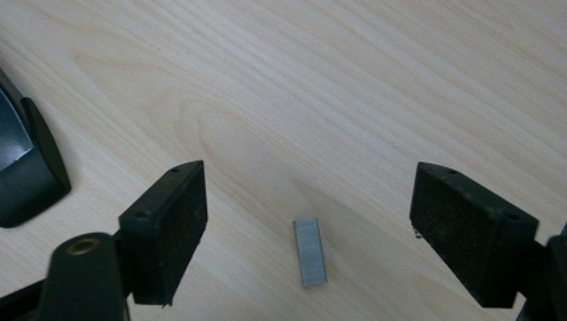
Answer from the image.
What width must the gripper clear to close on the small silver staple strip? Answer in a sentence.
To fit around the small silver staple strip, the fingers should spread 0.5 in.
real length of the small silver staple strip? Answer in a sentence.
Physically, the small silver staple strip is about 1.3 in in length.
